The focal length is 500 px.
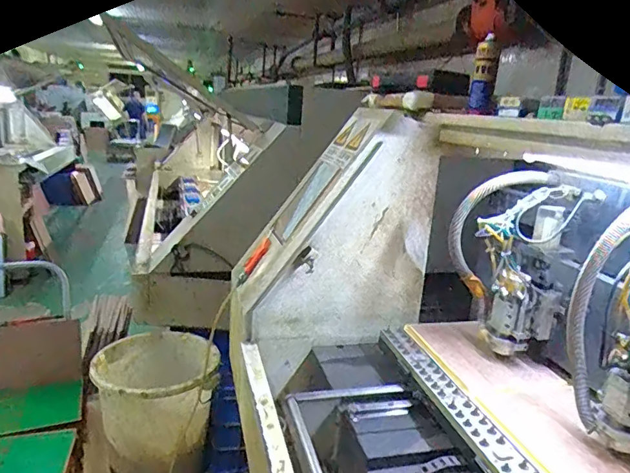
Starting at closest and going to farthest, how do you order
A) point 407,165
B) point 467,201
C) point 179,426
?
point 467,201 < point 407,165 < point 179,426

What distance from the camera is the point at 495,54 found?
1.392 metres

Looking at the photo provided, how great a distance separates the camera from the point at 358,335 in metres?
1.745

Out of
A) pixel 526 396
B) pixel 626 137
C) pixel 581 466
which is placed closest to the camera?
pixel 626 137

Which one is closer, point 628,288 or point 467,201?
point 628,288

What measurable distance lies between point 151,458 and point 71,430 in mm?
344

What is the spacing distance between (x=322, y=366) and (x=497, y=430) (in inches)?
26.07

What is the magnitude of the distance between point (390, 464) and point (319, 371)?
1.708 ft

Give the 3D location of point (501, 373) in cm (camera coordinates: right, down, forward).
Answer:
(52.0, 38.0, 138.0)

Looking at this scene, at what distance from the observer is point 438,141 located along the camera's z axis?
1.548 metres

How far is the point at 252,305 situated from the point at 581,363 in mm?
937

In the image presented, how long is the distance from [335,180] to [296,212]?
0.178 m

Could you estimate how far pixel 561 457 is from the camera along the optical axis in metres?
1.058

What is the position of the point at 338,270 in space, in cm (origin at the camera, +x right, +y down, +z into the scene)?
(7.8, 11.2, 164.3)

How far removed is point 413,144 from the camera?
1.567 metres

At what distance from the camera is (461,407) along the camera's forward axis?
48.44 inches

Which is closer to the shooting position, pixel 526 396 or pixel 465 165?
pixel 526 396

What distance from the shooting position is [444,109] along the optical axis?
150.5 cm

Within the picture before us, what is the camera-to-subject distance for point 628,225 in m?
1.046

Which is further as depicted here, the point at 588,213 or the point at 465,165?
the point at 465,165

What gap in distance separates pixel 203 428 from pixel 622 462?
61.31 inches

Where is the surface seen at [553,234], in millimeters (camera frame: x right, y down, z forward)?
(655, -4, 1363)

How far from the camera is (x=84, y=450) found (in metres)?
2.001
